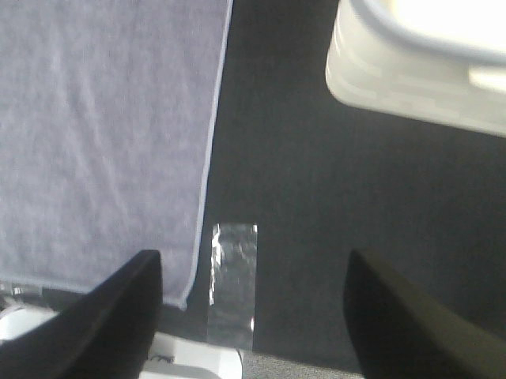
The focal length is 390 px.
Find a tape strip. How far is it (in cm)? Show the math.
Location: (231, 284)
Edge pixels: (229, 345), (234, 224)
Apparent span = √((234 − 229)² + (345 − 224)²) = 121 px
Actual span ≈ 11.6 cm
Distance from the camera = focal length × actual span ÷ apparent span = 390 × 11.6 ÷ 121 = 37.4 cm
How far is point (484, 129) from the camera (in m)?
0.37
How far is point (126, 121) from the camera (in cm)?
40.2
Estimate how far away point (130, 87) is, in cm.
40.5
